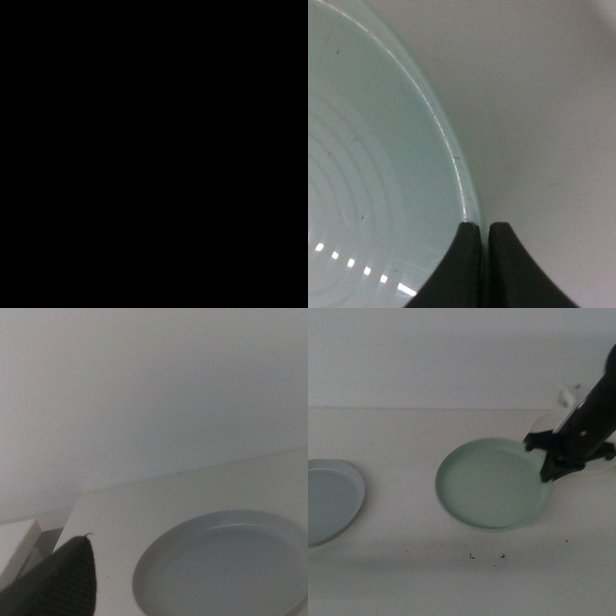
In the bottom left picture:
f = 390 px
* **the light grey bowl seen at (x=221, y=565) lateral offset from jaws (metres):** right by 0.020
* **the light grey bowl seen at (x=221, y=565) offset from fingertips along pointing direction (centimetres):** 24.7
